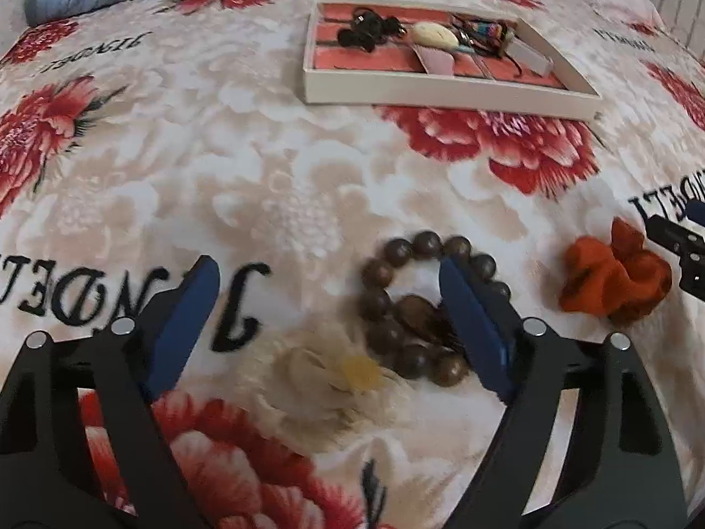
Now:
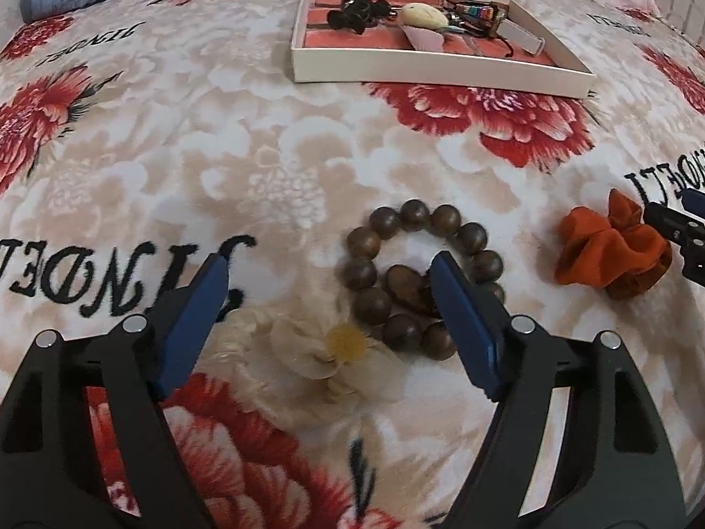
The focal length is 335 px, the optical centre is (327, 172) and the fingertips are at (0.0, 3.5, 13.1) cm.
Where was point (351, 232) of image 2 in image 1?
[365, 262]
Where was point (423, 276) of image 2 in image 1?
[435, 308]
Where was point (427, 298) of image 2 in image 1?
[440, 327]
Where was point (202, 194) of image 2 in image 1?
[215, 220]
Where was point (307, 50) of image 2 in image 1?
[319, 71]
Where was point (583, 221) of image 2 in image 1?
[587, 250]
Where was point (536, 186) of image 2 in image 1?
[543, 213]
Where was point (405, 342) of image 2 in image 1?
[416, 370]
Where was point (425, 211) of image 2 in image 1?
[437, 242]
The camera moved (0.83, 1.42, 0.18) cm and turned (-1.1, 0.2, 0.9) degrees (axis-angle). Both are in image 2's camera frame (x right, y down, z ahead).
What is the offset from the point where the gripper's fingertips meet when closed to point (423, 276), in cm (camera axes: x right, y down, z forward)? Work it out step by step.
Same point in image 1: (435, 308)
Lens distortion: too large to triangulate
Depth by eye ≈ 17.3 cm
Right of the camera ≈ 5.2 cm
Down from the camera ≈ 5.7 cm
Offset = (right, down, depth) - fingertips = (5.2, 5.7, 17.3) - (0.0, 3.5, 13.1) = (5.2, 2.2, 4.2) cm
Between the fingers? no
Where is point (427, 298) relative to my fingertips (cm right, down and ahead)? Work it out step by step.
Same point in image 1: (440, 327)
Lens distortion: too large to triangulate
Depth by eye ≈ 15.7 cm
Right of the camera ≈ 5.1 cm
Down from the camera ≈ 6.4 cm
Offset = (right, down, depth) - fingertips = (5.1, 6.4, 15.7) - (0.0, 3.5, 13.1) = (5.1, 2.9, 2.6) cm
Between the fingers? no
